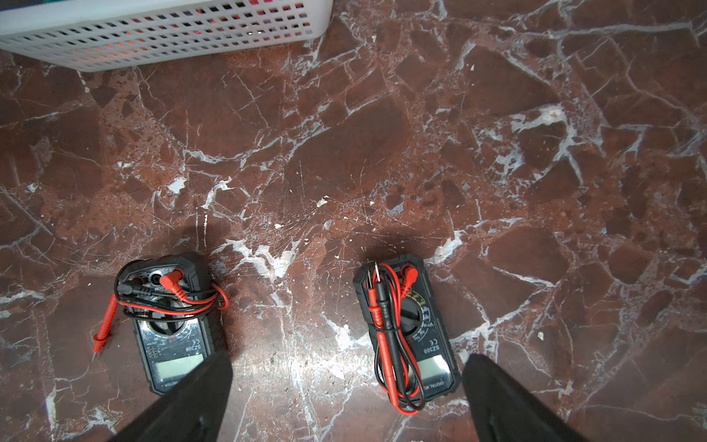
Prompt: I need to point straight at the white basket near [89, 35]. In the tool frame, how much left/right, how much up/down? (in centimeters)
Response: The in-plane displacement from the gripper axis to the white basket near [89, 35] amounts to 20.8 centimeters left and 12.4 centimeters up.

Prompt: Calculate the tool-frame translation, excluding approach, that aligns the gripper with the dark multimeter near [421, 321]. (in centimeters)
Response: The gripper should go 6.5 centimeters right and 8.1 centimeters down.

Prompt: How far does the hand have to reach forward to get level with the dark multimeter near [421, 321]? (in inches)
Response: Estimated 3.8 inches.

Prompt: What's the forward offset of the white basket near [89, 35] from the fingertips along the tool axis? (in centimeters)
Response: 17.6 centimeters more.

